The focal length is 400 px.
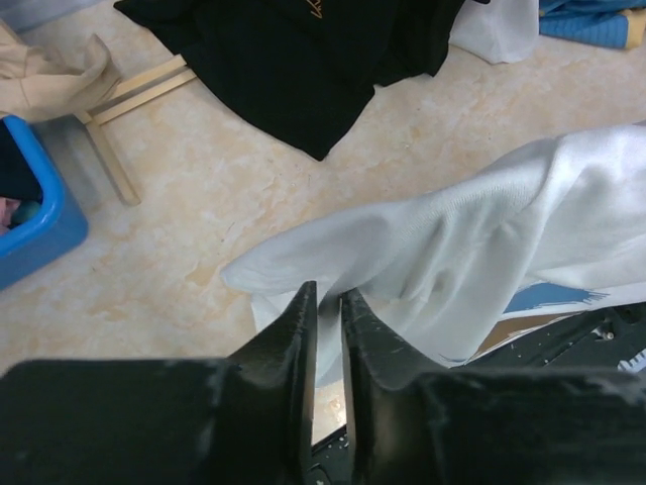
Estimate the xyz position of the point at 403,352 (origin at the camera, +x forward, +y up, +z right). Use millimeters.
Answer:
(85, -23, 16)

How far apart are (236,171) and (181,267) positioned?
0.147 m

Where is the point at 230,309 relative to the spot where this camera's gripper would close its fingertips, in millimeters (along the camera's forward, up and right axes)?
(339, -63, -122)

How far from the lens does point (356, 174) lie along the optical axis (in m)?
0.541

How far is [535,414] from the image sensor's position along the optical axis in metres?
0.031

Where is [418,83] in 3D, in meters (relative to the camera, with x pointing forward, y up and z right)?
(0.582, 0.237, 0.134)

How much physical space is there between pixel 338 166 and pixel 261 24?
21.5 centimetres

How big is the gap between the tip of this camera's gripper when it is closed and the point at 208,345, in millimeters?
374

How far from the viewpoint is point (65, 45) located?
0.578 m

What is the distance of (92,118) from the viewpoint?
1.713 feet

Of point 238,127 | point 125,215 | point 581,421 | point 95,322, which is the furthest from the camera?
point 238,127

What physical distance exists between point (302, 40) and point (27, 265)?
1.431ft

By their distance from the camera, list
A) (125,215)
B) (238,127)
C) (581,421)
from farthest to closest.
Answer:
(238,127) → (125,215) → (581,421)

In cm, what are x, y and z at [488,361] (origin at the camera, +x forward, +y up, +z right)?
(48.3, -14.5, 19.7)

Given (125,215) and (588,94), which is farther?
(588,94)

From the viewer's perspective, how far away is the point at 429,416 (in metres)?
0.036

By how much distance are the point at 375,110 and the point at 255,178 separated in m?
0.199

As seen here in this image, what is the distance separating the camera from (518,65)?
598 mm

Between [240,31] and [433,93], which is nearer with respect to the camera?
[240,31]

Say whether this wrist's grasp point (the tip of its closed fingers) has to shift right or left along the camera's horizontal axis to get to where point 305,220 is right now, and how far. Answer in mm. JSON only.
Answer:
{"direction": "left", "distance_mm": 31}

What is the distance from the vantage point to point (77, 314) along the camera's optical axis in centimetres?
48.0

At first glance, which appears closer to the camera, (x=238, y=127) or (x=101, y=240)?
(x=101, y=240)

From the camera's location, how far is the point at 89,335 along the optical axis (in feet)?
1.555

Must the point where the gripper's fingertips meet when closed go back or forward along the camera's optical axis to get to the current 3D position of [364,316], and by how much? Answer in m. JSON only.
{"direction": "back", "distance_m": 0.040}

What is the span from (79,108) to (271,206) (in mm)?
255

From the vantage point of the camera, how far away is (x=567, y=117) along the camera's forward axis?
0.577 meters

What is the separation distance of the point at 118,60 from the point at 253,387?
0.675 m
